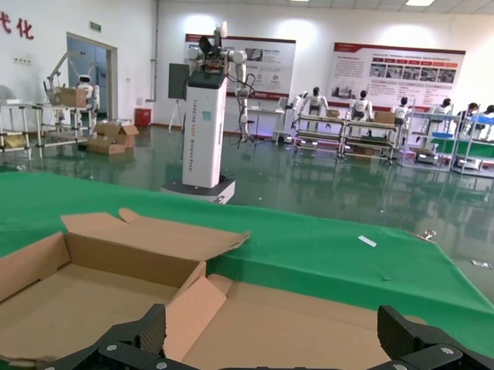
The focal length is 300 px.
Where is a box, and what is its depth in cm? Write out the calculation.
Pixel: (381, 117)
Edges: (375, 116), (395, 118)
Apparent span = sqrt((395 - 375)^2 + (118 - 116)^2) = 20 px
Actual span: about 35.6 cm
Distance from the camera = focal length * actual span / apparent span = 300 * 35.6 / 20 = 534.0 cm
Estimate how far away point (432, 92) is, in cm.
588.3
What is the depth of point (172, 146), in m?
5.54
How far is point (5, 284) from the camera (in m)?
0.40
